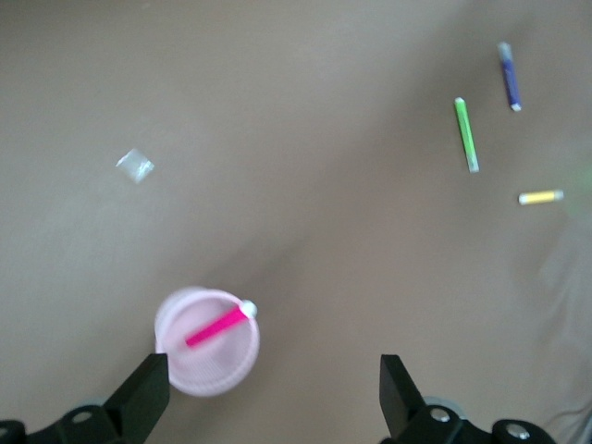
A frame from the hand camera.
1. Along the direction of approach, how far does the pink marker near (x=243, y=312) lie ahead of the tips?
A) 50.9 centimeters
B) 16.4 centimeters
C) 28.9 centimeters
B
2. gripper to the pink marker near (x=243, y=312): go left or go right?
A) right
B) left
B
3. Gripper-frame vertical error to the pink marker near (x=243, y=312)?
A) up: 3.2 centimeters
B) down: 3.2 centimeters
B
